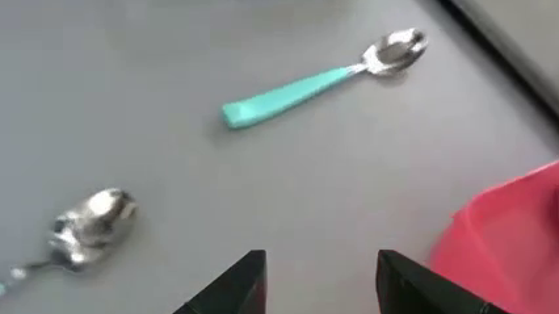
1. is the spoon at pixel (396, 50) left of the jaws
No
2. Would moving the gripper 45 centimetres in its pointing direction leave it still before the spoon at pixel (396, 50)?
No
3. Check the wrist cam and decide if the hand goes up or down to aim at the spoon at pixel (396, 50). Answer in a sentence.
It has to go up to point at the spoon at pixel (396, 50).
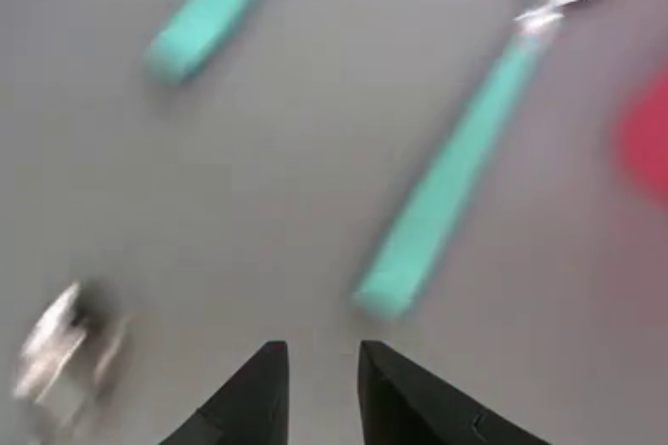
4. is the teal spoon at pixel (202, 26) left of the jaws
Yes
5. Would moving the gripper 7 centimetres in its pointing direction leave it still before the teal spoon at pixel (202, 26)?
Yes
6. Check the wrist cam and decide if the hand goes up or down to aim at the teal spoon at pixel (202, 26). Answer in a sentence.
It has to go up to point at the teal spoon at pixel (202, 26).
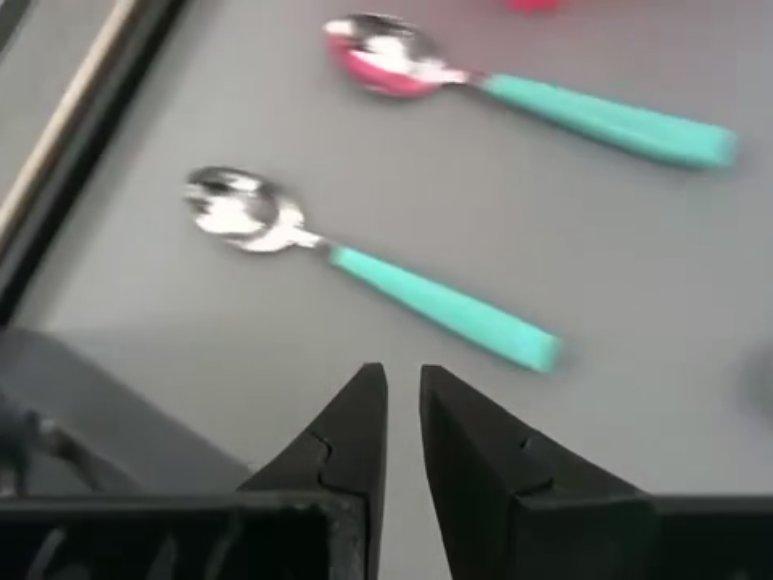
7. is the thin handle at pixel (488, 327) left of the jaws
No
8. Would moving the gripper 32 centimetres in its pointing direction leave it still before the teal spoon at pixel (242, 208)?
No
9. Check the wrist cam and decide if the hand goes up or down to aim at the teal-handled spoon at pixel (385, 53). Answer in a sentence.
It has to go up to point at the teal-handled spoon at pixel (385, 53).
